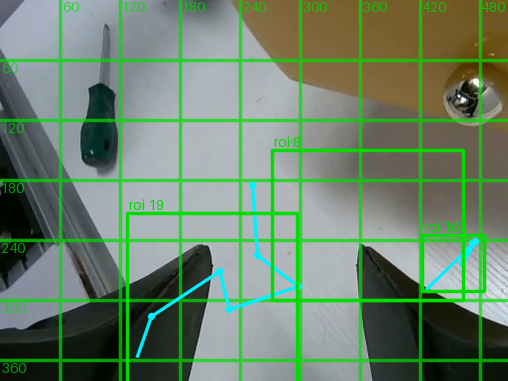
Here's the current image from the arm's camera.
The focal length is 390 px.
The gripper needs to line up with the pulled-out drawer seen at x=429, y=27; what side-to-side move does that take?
Right by 0.050 meters.
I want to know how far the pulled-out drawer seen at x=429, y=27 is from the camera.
About 0.132 meters.
